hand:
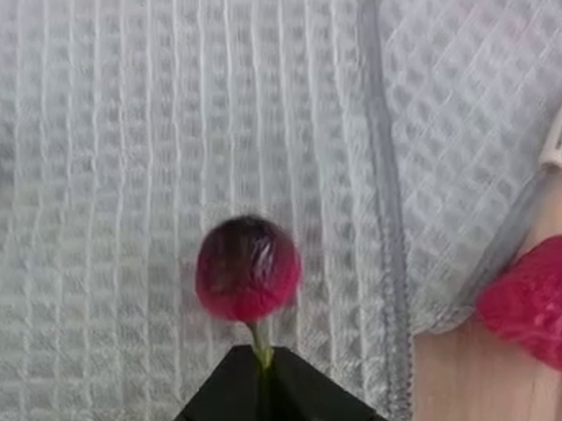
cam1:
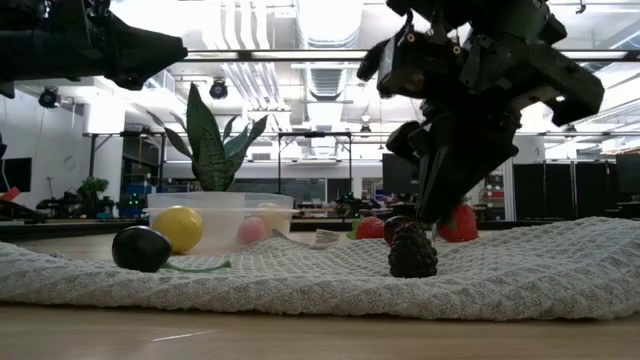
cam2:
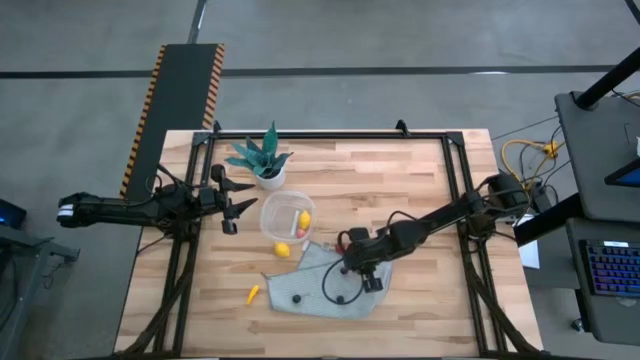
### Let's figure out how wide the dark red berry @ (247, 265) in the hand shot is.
About 2.2 cm across.

